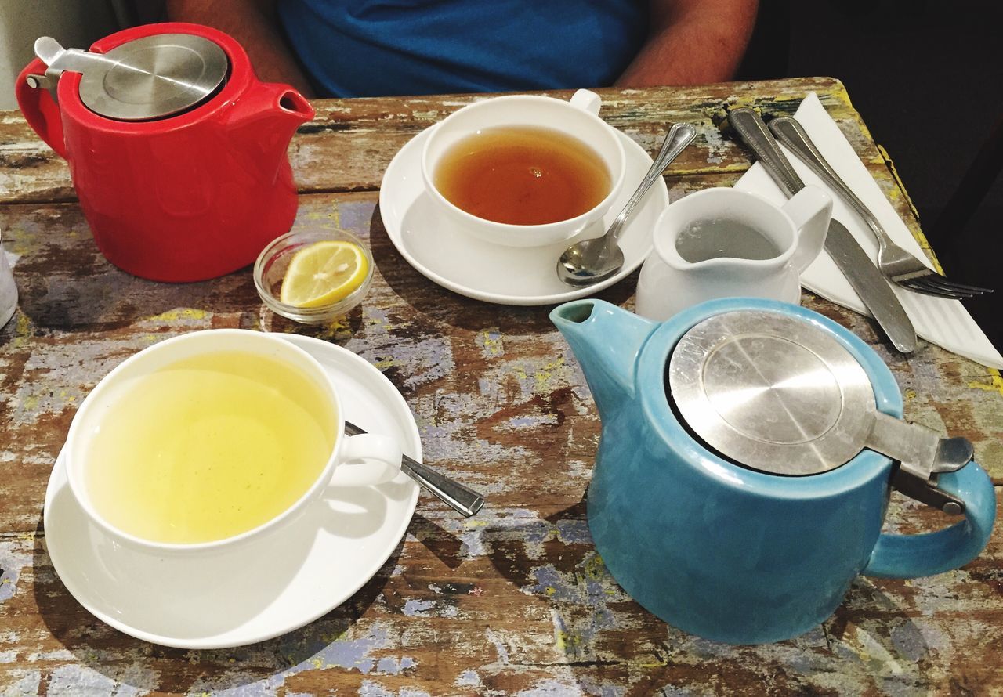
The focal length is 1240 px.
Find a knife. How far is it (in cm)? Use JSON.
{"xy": [834, 236], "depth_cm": 64.8}
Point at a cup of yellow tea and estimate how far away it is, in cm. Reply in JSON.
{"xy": [215, 443], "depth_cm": 52.9}
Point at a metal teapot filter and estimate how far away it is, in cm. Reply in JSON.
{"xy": [798, 404], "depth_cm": 45.4}
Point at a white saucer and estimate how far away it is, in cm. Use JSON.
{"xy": [261, 567], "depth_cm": 51.7}
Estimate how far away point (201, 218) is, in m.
0.61
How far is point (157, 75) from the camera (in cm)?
59.0
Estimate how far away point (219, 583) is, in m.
0.51
